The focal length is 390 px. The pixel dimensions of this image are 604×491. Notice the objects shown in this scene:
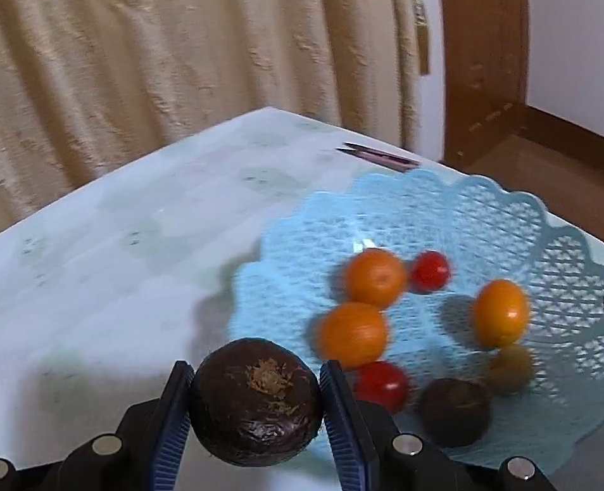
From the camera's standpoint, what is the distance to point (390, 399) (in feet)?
0.57

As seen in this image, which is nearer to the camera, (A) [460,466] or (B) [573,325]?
(A) [460,466]

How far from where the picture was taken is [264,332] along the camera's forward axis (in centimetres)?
19.5

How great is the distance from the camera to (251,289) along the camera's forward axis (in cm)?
20.3

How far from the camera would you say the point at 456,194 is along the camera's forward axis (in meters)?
0.26

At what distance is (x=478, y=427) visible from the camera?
0.502 ft

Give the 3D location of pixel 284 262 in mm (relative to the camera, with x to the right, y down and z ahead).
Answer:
(-10, 10, 233)

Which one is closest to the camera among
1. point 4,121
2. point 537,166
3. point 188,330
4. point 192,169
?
point 188,330

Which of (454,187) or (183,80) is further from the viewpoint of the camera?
(183,80)

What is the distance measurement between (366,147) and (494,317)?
0.27 meters

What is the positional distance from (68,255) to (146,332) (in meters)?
0.16

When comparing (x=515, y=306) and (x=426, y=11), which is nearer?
(x=515, y=306)

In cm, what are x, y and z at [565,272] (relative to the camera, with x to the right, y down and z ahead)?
(16.5, 1.3, 20.1)

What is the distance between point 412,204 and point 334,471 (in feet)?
0.60

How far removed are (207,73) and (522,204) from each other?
686mm

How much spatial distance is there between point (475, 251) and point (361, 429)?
206 mm

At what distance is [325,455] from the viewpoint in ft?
0.58

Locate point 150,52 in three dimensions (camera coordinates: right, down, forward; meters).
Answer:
(-0.236, -0.320, 0.542)

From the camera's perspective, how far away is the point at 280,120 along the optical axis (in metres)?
0.51

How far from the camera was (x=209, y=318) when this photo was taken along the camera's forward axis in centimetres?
25.8

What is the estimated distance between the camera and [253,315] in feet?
0.64

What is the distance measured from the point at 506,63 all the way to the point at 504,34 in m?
0.17

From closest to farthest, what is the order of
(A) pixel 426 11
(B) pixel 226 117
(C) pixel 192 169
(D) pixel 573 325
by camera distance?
(D) pixel 573 325, (C) pixel 192 169, (B) pixel 226 117, (A) pixel 426 11
